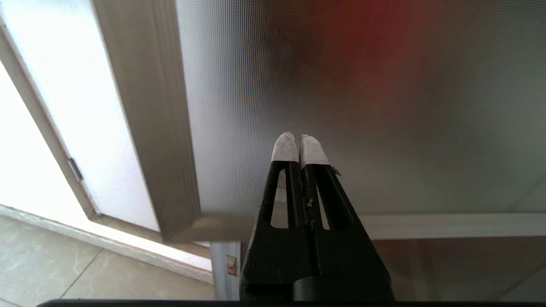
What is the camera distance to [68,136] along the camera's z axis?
0.862 m

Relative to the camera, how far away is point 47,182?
3.314ft

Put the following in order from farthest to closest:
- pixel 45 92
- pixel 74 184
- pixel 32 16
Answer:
pixel 74 184
pixel 45 92
pixel 32 16

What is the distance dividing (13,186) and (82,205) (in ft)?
1.037

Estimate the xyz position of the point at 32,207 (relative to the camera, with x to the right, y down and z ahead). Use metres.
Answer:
(-1.037, 0.229, 1.174)

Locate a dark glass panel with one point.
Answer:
[384,107]

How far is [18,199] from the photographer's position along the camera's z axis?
3.805 feet

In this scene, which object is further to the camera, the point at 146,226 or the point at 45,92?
the point at 146,226

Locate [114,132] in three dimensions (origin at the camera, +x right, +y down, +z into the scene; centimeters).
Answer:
(-46.0, -6.0, 79.0)

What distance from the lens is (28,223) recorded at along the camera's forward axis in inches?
49.17

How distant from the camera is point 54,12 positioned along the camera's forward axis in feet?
1.994

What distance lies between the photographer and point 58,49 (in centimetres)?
66.6

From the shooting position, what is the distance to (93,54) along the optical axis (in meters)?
0.645

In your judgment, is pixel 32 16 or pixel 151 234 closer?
pixel 32 16

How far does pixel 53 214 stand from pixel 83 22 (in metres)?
0.936

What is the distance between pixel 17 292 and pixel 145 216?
22.40 inches

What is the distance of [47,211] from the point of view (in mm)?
1159

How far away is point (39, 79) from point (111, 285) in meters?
0.800
